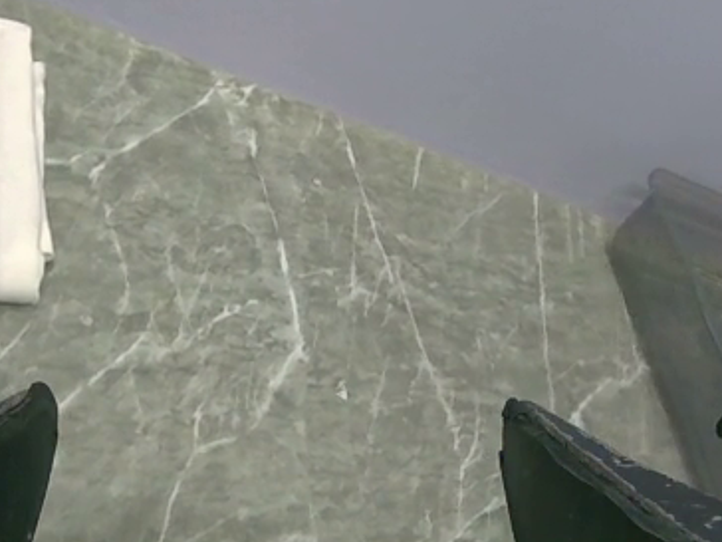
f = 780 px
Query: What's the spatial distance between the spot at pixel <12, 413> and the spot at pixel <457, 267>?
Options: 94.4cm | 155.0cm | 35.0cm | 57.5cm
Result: 57.5cm
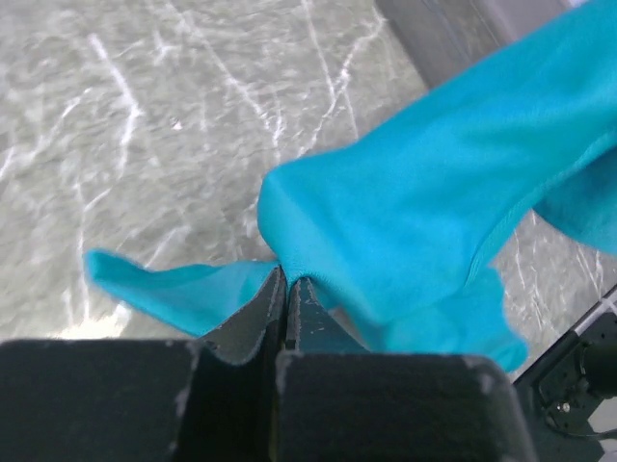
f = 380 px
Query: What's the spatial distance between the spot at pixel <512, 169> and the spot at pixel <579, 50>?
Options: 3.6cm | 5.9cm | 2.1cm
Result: 5.9cm
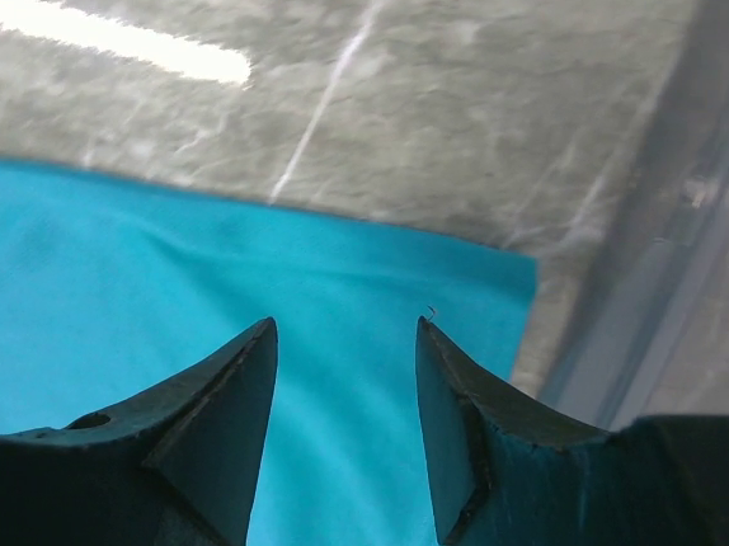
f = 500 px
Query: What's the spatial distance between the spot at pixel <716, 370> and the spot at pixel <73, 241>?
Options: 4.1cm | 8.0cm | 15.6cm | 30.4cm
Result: 30.4cm
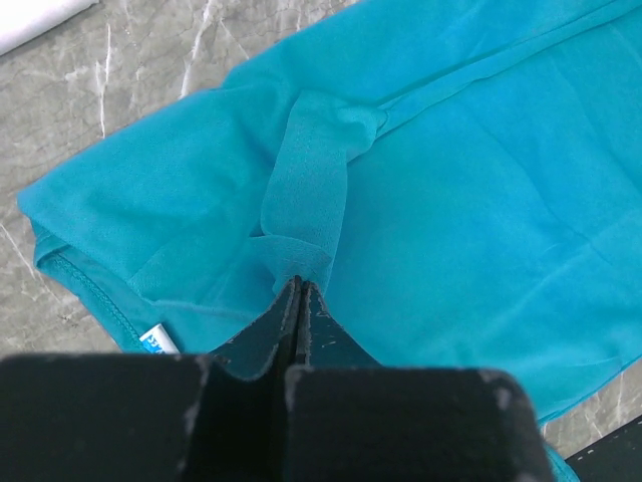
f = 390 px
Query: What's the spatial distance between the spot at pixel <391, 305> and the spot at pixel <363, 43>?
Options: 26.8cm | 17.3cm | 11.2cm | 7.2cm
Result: 17.3cm
